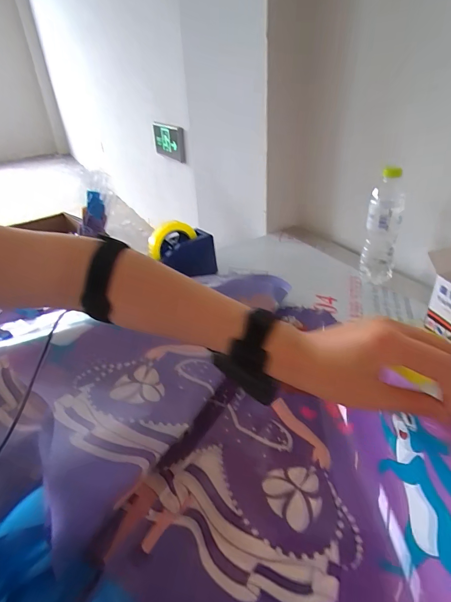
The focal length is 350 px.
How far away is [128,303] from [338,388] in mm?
190

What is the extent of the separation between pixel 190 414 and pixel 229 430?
60 mm

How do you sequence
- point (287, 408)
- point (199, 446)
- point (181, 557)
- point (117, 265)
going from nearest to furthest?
point (117, 265)
point (181, 557)
point (199, 446)
point (287, 408)

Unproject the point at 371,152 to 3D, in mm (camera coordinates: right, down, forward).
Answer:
(258, -262, 628)

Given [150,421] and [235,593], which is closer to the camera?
[235,593]

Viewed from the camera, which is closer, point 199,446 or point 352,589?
point 352,589

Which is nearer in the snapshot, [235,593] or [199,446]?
[235,593]

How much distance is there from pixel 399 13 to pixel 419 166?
323 millimetres

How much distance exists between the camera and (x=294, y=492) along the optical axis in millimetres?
389

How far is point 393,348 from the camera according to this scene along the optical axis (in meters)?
0.245

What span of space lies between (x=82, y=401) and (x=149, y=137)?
2332mm

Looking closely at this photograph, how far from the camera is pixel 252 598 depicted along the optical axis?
0.306m

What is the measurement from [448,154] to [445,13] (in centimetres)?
28.6

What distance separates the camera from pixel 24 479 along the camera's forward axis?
36.9cm

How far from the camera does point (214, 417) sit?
1.536 feet

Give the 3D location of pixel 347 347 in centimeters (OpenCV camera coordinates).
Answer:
(9.1, 3.4, 26.2)

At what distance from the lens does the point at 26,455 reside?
38.4 cm

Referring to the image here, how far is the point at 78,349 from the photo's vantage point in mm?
498

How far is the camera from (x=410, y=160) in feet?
1.904

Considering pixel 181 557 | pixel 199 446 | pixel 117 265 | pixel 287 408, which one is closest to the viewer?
pixel 117 265

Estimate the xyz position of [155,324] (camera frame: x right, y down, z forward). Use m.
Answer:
(-0.063, 0.021, 0.321)

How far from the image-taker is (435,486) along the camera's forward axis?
0.300 meters

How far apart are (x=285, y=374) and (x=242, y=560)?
0.193 m
